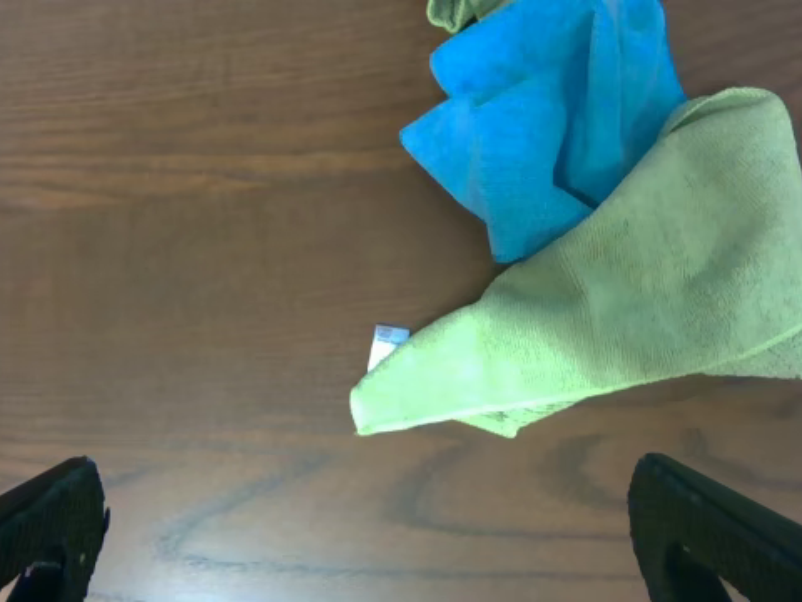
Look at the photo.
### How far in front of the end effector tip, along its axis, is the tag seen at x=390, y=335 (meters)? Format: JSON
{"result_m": 0.225}

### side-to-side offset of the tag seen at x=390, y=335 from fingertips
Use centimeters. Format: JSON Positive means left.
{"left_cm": -1.9}

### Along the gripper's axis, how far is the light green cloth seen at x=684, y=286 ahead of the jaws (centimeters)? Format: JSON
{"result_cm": 19.3}

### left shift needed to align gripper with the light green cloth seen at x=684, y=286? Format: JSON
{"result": false}

